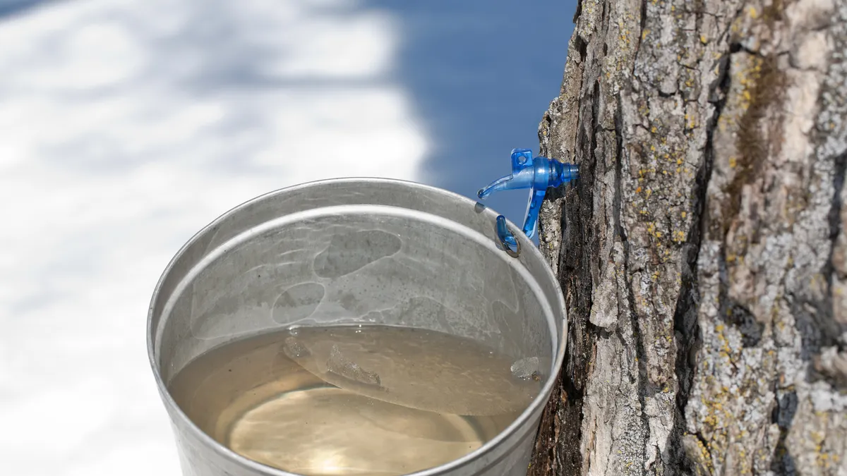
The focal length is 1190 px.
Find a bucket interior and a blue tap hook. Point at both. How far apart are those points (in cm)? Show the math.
Bucket interior: at (355, 272), depth ≈ 85.0 cm
Blue tap hook: at (533, 181), depth ≈ 74.9 cm
Difference in the image plane ≈ 13.2 cm
Depth difference = 85.0 − 74.9 = 10.1 cm
Straight-line distance = √(difference in the image plane² + depth difference²) = √(13.2² + 10.1²) = 16.6 cm
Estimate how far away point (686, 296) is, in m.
0.666
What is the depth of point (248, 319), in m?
0.826
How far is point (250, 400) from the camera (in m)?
0.809
